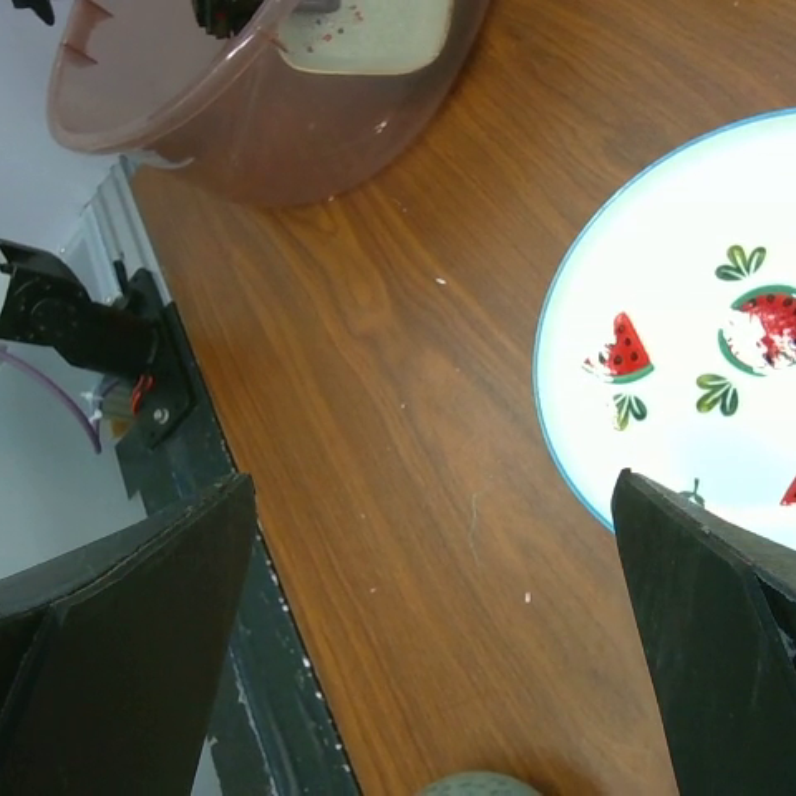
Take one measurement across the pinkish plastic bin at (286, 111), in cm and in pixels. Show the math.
Physical span: about 30.8 cm
Edges: (48, 102), (438, 102)
Span in pixels = 438 - 48 = 390 px
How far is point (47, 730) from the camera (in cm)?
7.1
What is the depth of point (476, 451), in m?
0.40
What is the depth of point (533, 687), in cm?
34.6
